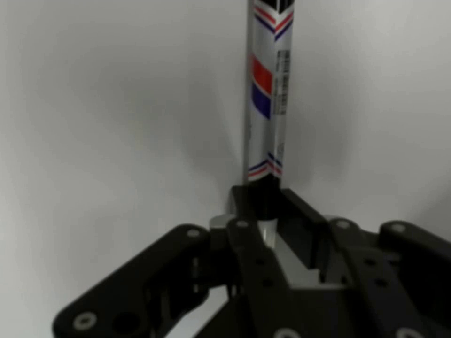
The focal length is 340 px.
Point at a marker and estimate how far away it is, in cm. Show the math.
Position in the image: (264, 125)
Edges: (249, 121), (285, 123)
Span in the image = √((285 - 249)² + (123 - 121)²) = 36 px
Real span ≈ 1.5 cm
Distance = focal length × real span / span in the image = 340 × 1.5 / 36 = 14.2 cm
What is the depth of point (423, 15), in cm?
13.5
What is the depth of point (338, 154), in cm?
15.6
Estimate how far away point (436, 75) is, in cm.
14.1
